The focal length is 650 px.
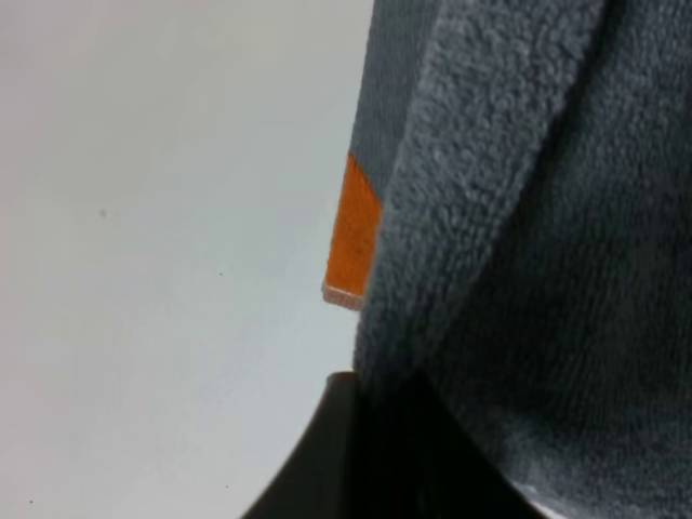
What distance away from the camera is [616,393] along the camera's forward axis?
119 mm

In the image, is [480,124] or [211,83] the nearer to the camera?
[480,124]

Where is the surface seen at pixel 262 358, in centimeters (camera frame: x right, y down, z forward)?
(-3.6, 3.8, 26.5)

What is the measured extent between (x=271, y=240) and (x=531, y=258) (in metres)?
0.156

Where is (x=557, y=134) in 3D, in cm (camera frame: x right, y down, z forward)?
(3.6, -2.2, 11.4)

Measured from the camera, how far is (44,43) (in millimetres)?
300

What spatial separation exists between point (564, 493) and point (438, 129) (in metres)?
0.070

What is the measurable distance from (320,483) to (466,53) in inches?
2.82

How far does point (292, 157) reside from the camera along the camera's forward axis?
253 mm

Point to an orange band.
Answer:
(353,233)

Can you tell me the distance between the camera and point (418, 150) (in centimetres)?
10.9

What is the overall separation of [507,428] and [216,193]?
0.180 m

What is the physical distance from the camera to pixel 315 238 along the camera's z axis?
0.251 metres

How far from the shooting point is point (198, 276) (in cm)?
27.5

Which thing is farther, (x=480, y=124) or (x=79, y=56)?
(x=79, y=56)

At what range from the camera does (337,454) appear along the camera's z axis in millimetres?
93

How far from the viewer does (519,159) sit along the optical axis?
109 millimetres
